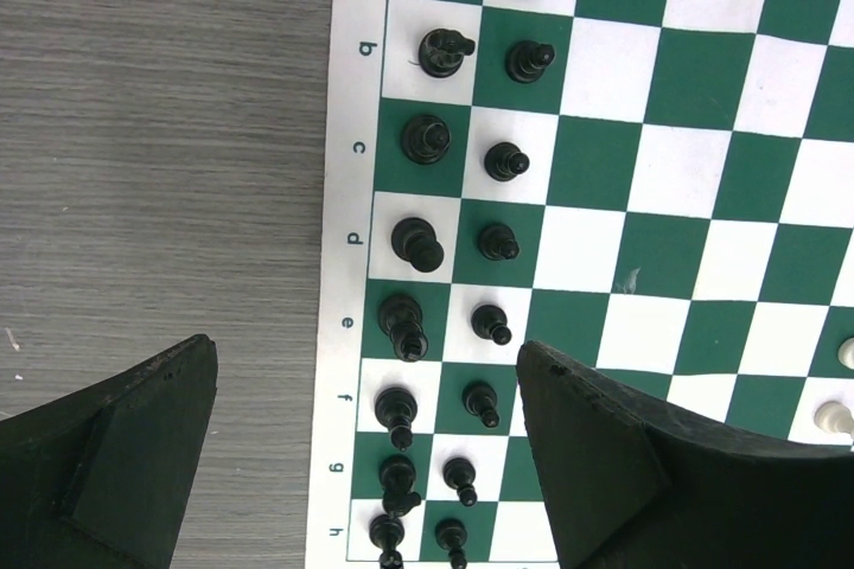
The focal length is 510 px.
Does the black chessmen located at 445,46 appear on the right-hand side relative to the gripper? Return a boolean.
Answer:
True
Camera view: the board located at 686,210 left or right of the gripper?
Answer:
right
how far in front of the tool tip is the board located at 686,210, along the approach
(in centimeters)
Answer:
8.7
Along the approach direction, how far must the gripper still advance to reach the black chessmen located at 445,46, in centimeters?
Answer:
9.4
